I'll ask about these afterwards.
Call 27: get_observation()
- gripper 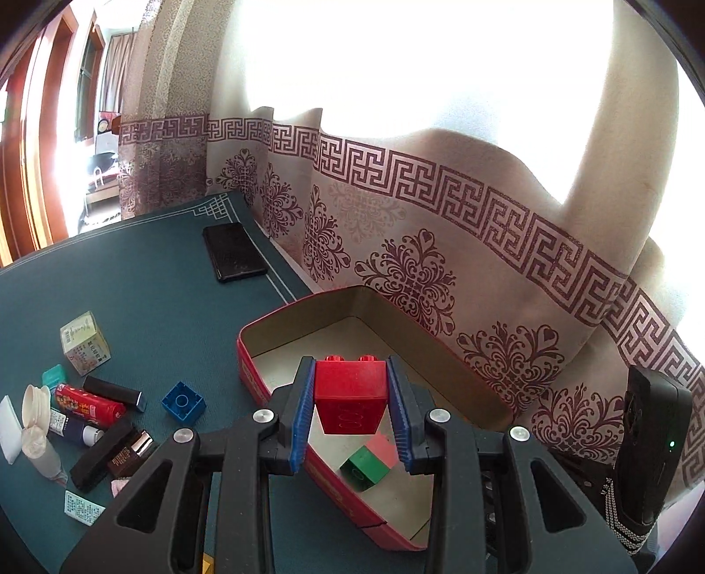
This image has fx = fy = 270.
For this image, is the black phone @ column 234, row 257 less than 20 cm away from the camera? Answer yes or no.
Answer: No
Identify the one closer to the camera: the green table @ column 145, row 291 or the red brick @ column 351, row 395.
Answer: The red brick
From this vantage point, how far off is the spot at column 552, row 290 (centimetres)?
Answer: 16.2 cm
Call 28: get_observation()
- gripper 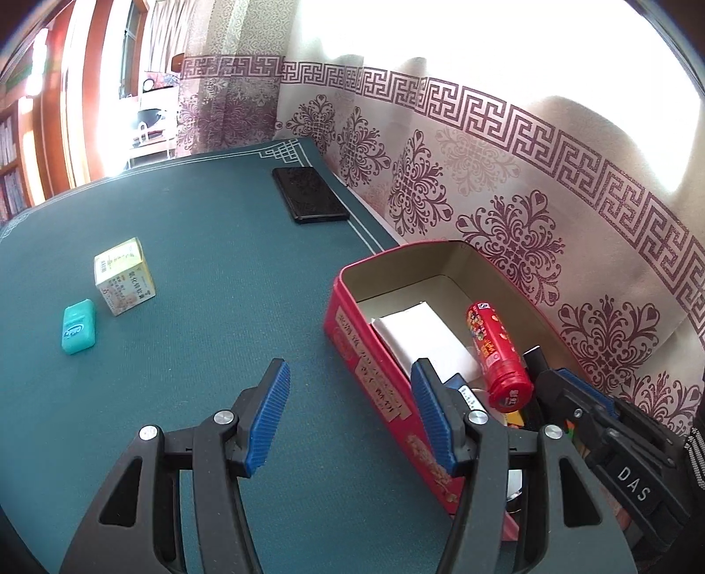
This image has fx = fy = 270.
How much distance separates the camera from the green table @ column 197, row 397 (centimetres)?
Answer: 16.7 cm
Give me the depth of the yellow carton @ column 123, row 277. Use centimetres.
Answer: 17.2 cm
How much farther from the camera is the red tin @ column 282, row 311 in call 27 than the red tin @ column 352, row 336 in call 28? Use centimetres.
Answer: 7.8 cm
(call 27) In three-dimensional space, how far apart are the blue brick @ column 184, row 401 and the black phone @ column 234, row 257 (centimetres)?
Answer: 25.0 cm
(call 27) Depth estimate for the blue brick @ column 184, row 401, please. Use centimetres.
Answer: 20.5 cm
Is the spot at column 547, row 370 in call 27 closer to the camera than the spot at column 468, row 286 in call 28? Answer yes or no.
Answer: Yes
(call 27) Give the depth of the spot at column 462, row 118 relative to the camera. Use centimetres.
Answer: 19.1 cm
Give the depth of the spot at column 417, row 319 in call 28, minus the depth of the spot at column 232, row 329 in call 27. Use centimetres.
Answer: -10.2 cm
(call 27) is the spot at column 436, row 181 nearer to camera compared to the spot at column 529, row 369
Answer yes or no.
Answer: No
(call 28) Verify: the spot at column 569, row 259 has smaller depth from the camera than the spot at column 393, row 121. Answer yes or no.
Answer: Yes
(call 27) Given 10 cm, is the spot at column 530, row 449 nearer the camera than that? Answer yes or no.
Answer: Yes
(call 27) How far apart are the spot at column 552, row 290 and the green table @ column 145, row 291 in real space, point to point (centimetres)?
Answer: 46.6 cm
